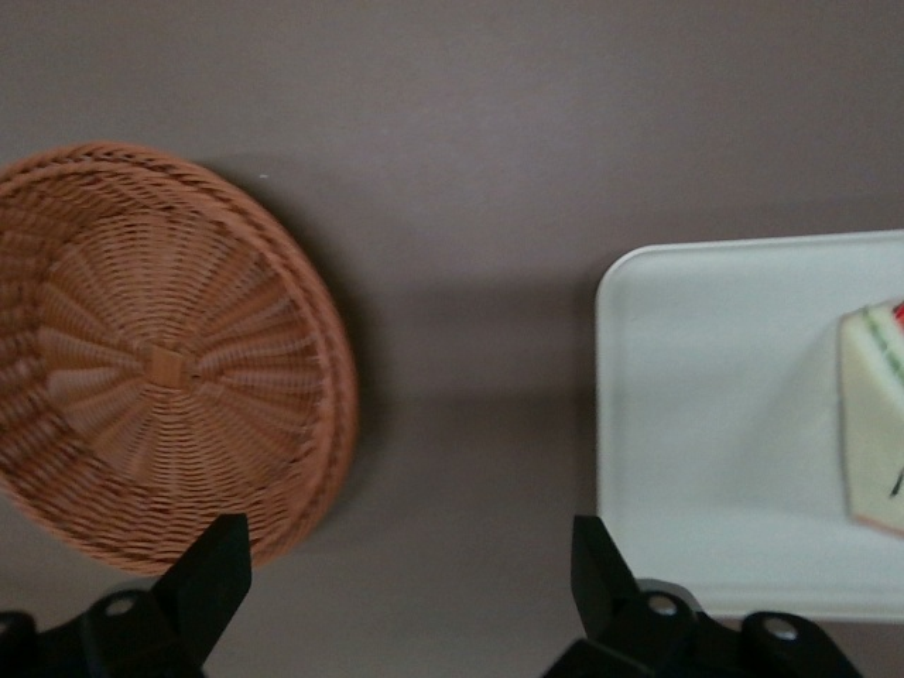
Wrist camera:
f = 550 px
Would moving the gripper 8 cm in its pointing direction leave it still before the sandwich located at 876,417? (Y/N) Y.
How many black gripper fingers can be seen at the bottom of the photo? There are two black gripper fingers.
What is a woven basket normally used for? Holding or carrying things
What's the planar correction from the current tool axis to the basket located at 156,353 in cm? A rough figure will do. Left by 20 cm; up by 1 cm.
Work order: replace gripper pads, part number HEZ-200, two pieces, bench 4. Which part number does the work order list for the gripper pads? HEZ-200
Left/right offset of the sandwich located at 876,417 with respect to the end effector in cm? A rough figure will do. Right by 28 cm.
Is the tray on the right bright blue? No, it's white.
